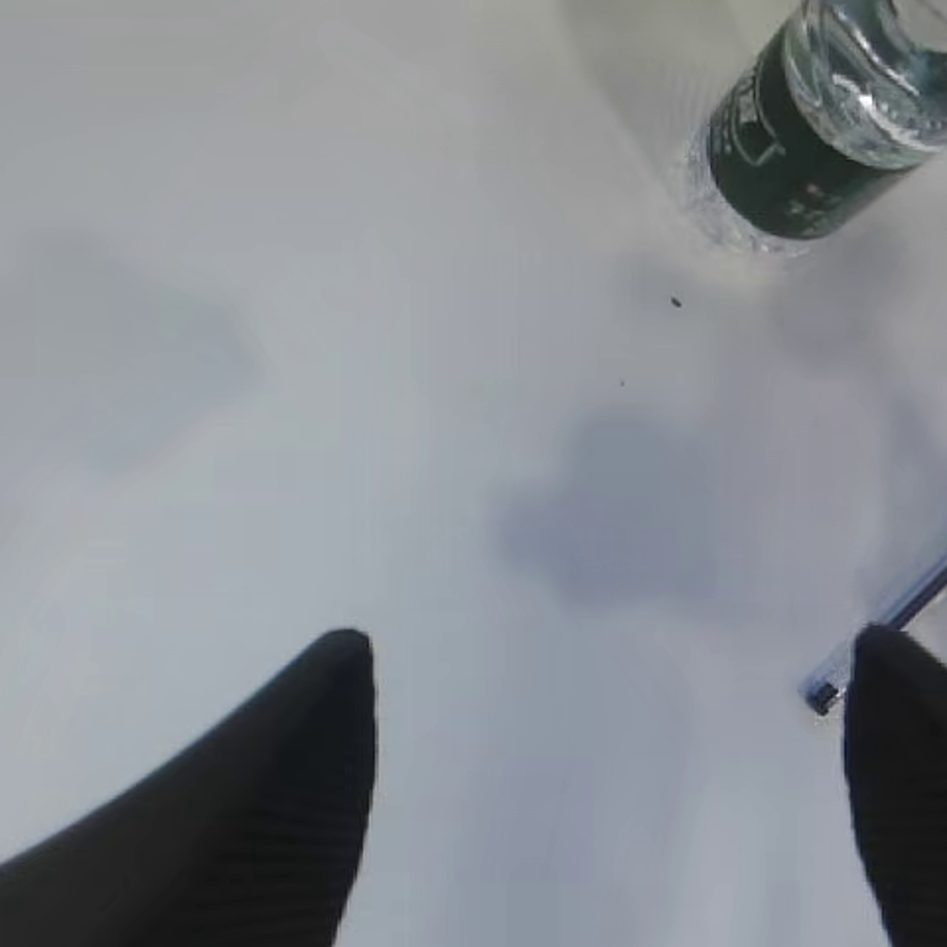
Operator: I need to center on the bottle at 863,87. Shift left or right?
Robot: I'm going with right.
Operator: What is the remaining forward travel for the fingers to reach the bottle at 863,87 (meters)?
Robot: Around 0.168 m to go.
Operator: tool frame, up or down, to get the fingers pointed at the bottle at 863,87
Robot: Shift up.
